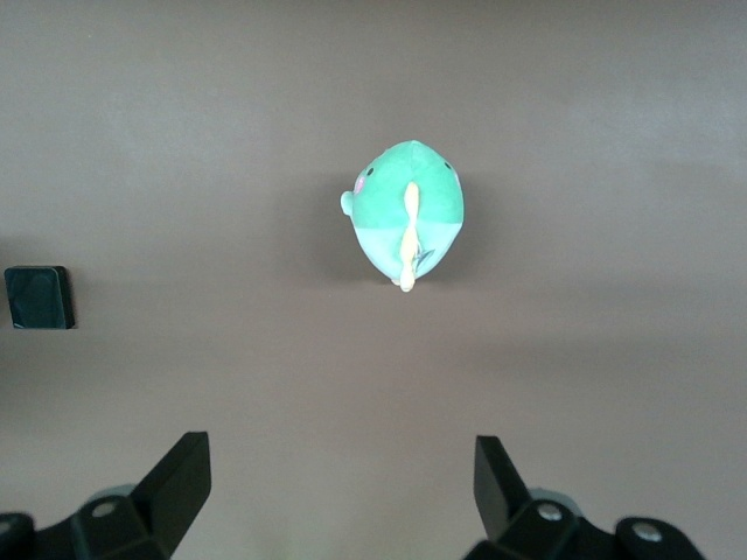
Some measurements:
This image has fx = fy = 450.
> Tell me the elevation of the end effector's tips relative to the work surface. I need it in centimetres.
42.2 centimeters
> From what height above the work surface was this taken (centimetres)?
57.0 centimeters
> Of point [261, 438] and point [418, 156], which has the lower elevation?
point [261, 438]
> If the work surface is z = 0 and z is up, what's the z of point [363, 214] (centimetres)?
16.2 centimeters
